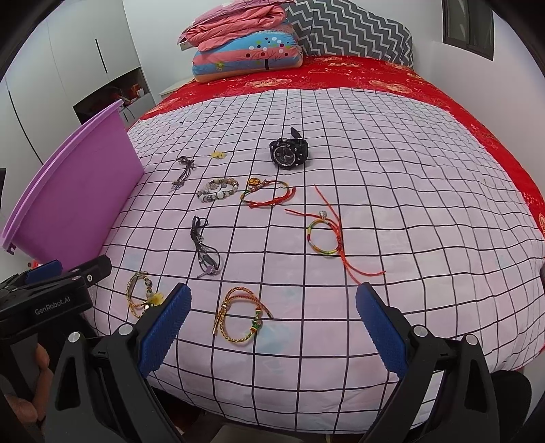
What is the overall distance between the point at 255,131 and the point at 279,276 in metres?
0.35

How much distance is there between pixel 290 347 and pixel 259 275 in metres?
0.09

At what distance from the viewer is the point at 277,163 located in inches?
13.93

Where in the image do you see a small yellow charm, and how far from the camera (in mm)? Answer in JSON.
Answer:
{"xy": [217, 155], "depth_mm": 400}

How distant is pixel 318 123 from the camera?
1.424 feet

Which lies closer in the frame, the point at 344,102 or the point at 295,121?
the point at 295,121

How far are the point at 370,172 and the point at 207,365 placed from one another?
1.190ft

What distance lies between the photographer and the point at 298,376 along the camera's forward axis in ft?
0.56

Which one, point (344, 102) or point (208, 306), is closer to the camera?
point (208, 306)

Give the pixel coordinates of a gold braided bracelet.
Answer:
(240, 315)

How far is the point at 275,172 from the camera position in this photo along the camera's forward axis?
0.35 m

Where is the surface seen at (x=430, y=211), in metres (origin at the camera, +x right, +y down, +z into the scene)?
(0.237, -0.031, 0.251)

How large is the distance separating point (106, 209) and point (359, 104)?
70.4 centimetres

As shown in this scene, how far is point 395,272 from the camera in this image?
0.21m

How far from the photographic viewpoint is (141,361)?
0.176 feet

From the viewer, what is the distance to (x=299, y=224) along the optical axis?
271mm

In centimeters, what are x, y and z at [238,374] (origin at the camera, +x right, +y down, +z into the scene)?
(-3.8, 14.9, 18.1)

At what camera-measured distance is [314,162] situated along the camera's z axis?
347 mm

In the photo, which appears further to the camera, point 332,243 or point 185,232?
point 185,232
